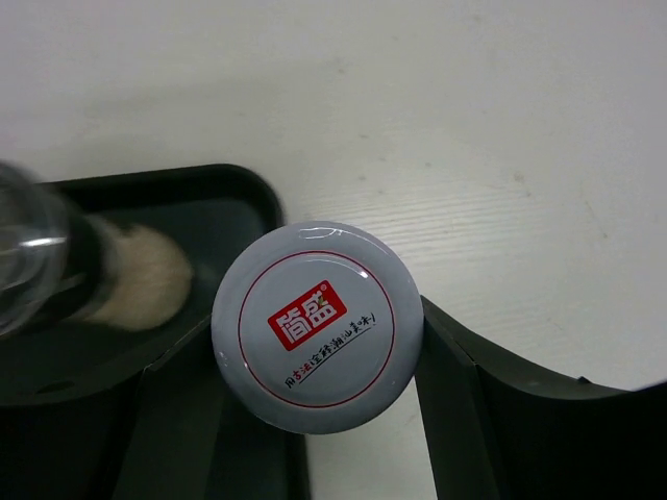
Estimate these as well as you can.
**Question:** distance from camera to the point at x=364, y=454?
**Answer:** About 24.8 cm

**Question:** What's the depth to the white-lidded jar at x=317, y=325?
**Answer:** About 11.6 cm

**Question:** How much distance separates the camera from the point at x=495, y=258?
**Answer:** About 26.7 cm

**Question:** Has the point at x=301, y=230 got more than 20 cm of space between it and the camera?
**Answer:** No

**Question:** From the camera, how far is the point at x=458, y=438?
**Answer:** About 9.0 cm

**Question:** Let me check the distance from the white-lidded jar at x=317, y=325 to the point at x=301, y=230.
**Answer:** About 2.7 cm

